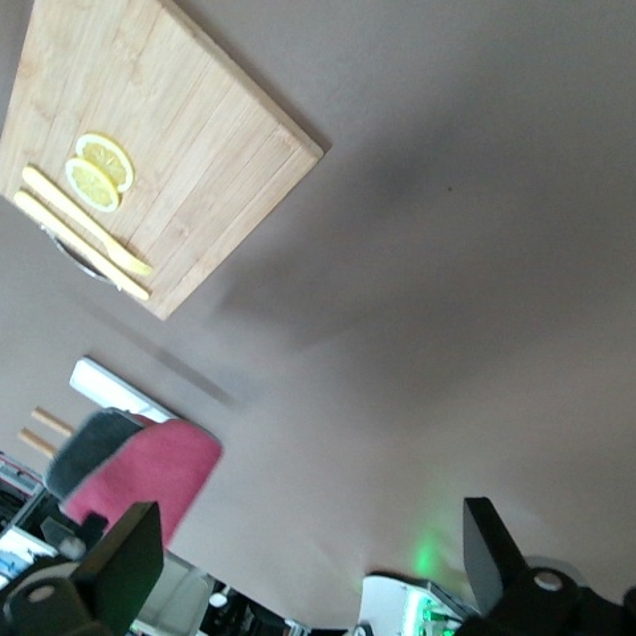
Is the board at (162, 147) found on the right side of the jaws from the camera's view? No.
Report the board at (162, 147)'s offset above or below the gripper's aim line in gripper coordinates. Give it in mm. Up: 175 millimetres.
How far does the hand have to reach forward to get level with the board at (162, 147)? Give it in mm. 301 millimetres.
